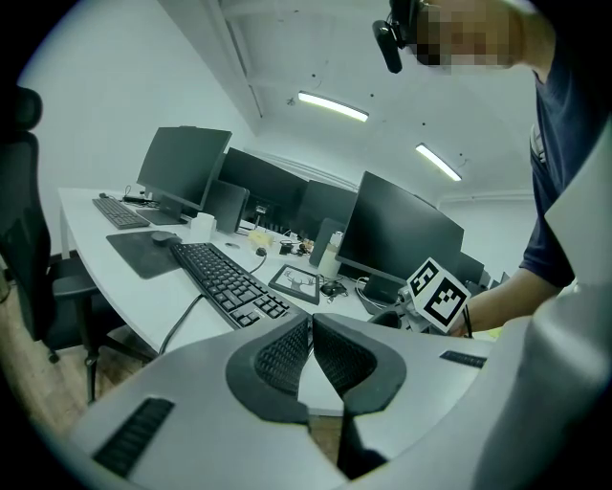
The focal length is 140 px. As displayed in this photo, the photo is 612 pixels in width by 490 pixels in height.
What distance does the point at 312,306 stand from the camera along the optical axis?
0.371m

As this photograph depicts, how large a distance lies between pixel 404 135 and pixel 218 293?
3.743 meters

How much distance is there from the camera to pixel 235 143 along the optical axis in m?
2.407

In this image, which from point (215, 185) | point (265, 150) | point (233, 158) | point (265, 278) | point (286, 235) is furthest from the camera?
point (265, 150)

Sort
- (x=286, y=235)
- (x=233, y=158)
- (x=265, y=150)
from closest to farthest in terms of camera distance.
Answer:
1. (x=233, y=158)
2. (x=286, y=235)
3. (x=265, y=150)

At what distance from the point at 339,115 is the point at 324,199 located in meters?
2.971

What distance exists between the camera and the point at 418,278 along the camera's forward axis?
0.195 meters

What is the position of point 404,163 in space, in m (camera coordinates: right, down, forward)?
(2.368, -2.000, 2.882)

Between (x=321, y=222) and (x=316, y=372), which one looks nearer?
(x=316, y=372)

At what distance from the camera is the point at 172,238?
1.144 feet

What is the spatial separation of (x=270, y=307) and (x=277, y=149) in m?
3.674

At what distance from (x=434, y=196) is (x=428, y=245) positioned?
4.028 m

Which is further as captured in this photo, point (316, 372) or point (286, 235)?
point (286, 235)

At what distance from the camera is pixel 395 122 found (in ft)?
6.627

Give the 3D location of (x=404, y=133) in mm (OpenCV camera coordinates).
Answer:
(1960, -2258, 2175)

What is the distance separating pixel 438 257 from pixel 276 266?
0.632m

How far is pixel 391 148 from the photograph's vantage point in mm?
2730

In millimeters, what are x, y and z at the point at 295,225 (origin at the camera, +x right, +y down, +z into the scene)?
(-81, -128, 947)

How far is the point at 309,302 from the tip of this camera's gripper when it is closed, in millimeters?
295

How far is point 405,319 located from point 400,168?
3.947 meters

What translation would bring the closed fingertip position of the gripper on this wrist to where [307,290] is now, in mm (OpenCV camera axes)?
(-7, 88, 324)

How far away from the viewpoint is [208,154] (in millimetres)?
434

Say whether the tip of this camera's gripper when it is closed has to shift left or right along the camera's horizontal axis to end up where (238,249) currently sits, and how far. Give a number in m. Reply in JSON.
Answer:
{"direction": "left", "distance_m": 0.296}

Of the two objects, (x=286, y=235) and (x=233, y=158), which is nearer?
(x=233, y=158)

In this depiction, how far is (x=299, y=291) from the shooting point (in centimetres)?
40.8

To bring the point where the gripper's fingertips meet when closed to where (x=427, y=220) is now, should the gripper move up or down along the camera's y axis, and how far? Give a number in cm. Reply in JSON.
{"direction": "up", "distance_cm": 14.3}

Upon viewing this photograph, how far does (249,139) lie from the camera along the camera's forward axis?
9.220 feet
